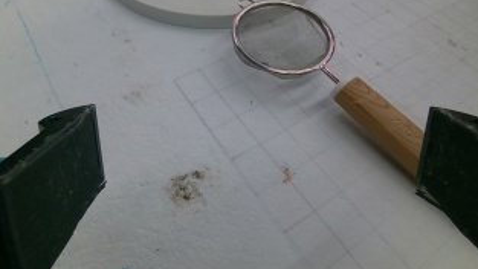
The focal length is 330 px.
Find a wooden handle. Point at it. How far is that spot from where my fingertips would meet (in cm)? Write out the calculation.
Where the fingertips would meet: pixel (254, 122), depth ≈ 11.4 cm
Wooden handle: pixel (396, 133), depth ≈ 18.1 cm
Ahead = object depth − fingertip depth = 18.1 − 11.4 = 6.7 cm
Right of the fingertips ≈ 8.3 cm
Down from the fingertips ≈ 1.1 cm
Straight-line distance = √(ahead² + right² + down²) = √(6.7² + 8.3² + 1.1²) = 10.7 cm
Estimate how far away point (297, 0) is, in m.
0.28
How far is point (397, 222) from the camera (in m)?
0.17
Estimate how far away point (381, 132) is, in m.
0.18
